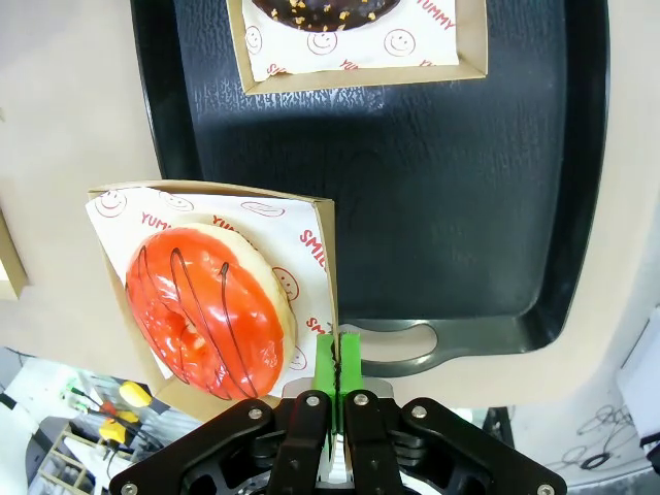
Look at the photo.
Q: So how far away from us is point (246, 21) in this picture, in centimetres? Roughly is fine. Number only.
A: 17
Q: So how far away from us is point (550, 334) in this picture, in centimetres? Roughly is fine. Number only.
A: 26
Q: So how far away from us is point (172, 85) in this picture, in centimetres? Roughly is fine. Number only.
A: 21
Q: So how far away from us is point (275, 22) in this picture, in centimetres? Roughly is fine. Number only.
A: 17
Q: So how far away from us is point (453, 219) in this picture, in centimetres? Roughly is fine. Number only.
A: 24
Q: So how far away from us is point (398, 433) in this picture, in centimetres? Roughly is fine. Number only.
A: 9
